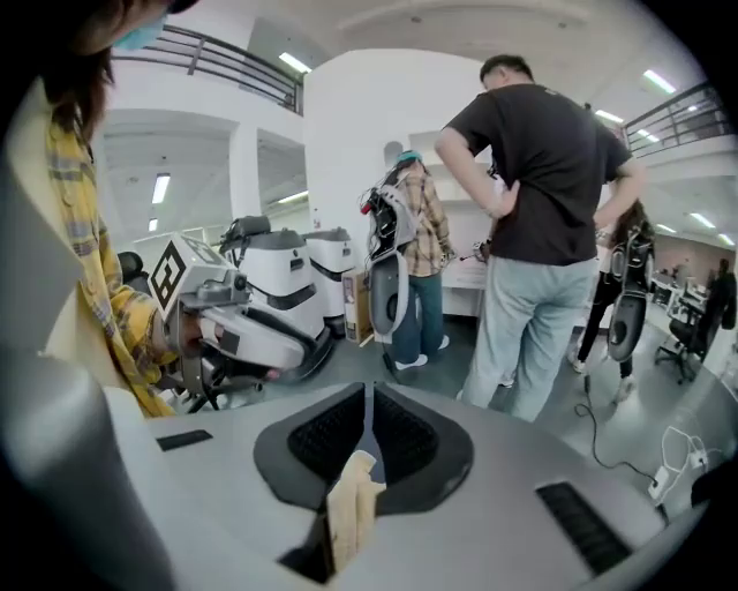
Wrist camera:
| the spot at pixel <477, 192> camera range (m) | 0.42 |
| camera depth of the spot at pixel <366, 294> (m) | 1.66 |
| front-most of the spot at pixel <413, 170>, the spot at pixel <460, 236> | spot at pixel <413, 170> |
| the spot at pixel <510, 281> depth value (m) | 0.46 |
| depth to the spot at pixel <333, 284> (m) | 1.62 |
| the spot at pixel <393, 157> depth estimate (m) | 1.33 |
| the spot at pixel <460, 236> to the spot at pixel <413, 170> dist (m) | 0.81 |
